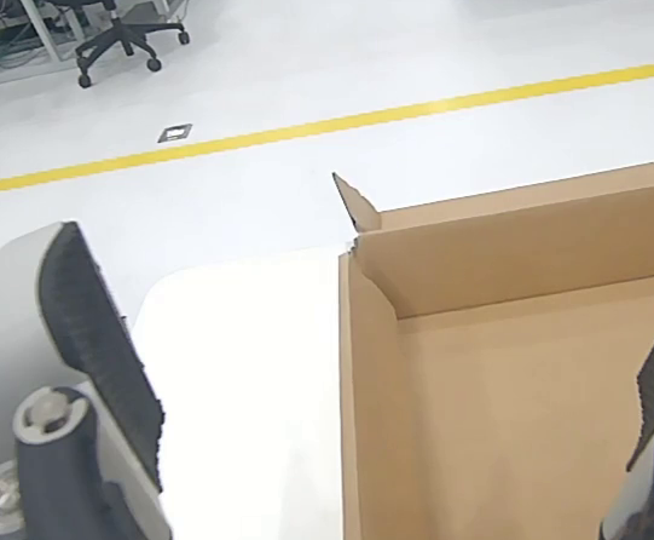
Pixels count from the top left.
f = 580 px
greater camera distance (pixel (x=354, y=28), pixel (x=395, y=392)) - Pixel (x=354, y=28).
viewer distance to pixel (x=235, y=24) - 10.5 feet.
pixel (x=551, y=142) or pixel (x=105, y=532) farther away - Pixel (x=551, y=142).
depth at pixel (x=210, y=239) - 5.9 feet.
pixel (x=227, y=320) depth from viewpoint - 1.5 feet.
